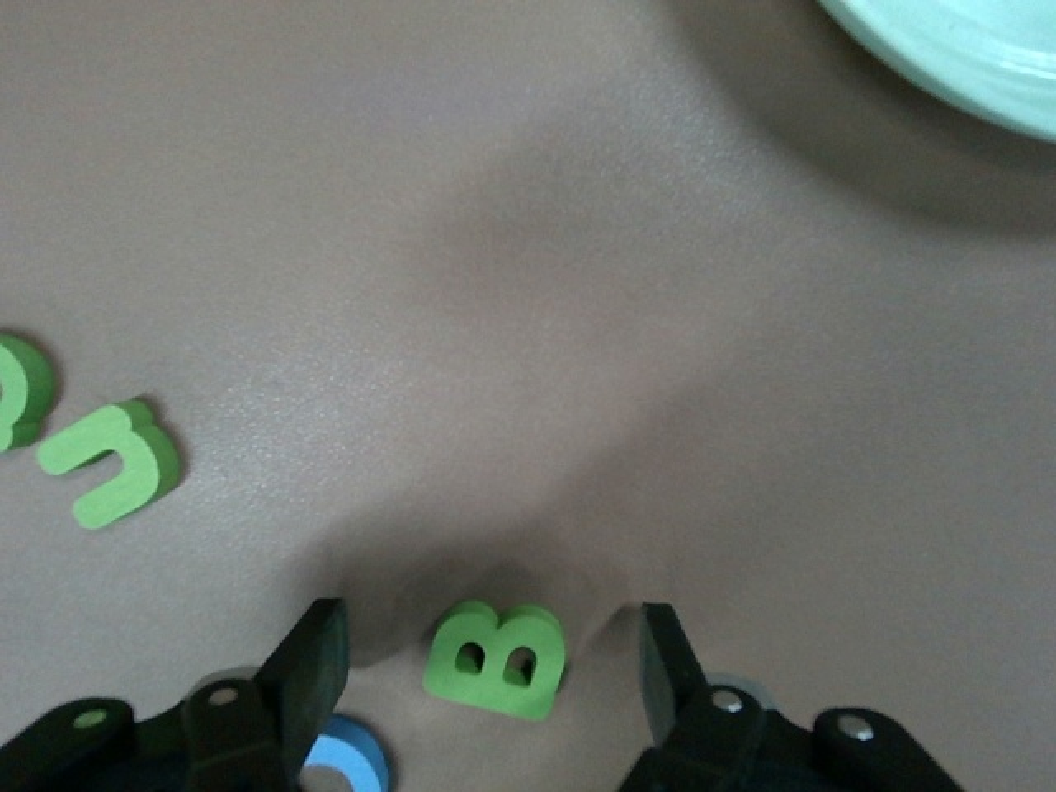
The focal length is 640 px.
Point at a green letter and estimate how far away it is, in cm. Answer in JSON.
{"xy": [471, 672], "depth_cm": 14.6}
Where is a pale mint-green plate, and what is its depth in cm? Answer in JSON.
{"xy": [977, 53], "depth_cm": 12.6}
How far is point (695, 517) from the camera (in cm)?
15.2
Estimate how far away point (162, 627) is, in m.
0.154
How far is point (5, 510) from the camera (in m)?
0.150
